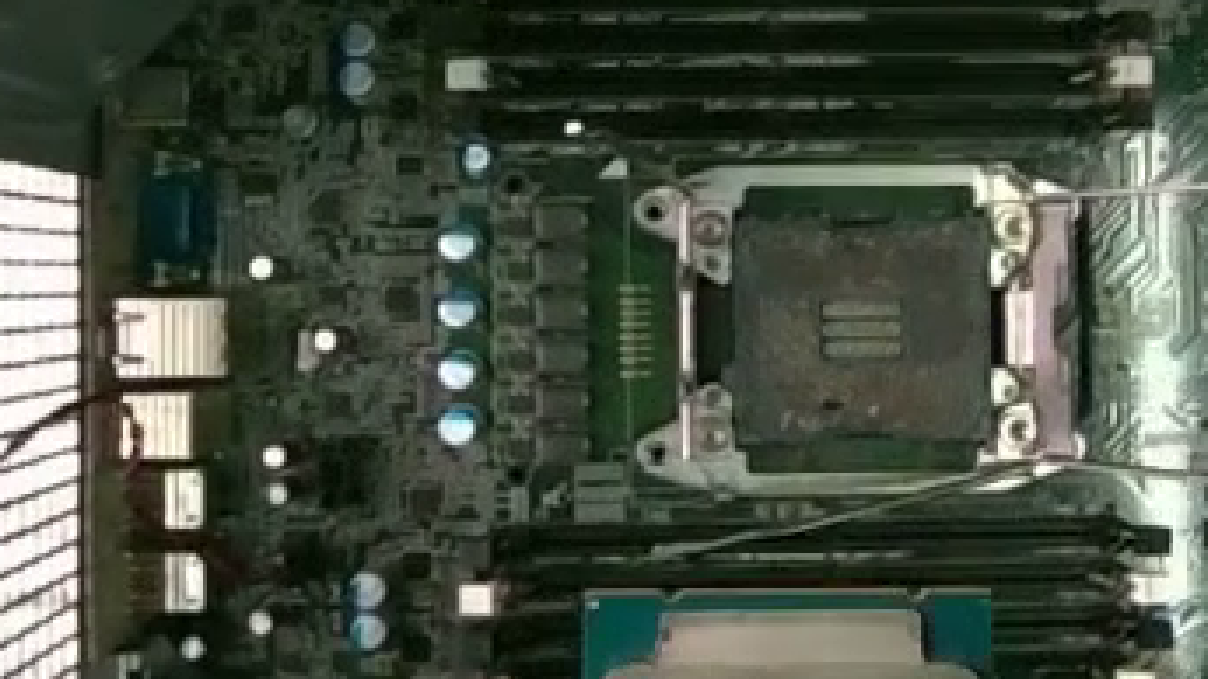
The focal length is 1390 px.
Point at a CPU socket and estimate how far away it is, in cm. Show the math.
Location: (877, 313)
Endpoints: (681, 329), (1080, 329)
Size in pixels = 1080 - 681 = 399 px
Real size ~ 9.2 cm
Distance from the camera = focal length * real size / size in pixels = 1390 * 9.2 / 399 = 32.1 cm
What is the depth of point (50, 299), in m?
0.268
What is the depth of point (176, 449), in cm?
29.0
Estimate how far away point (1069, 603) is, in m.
0.316
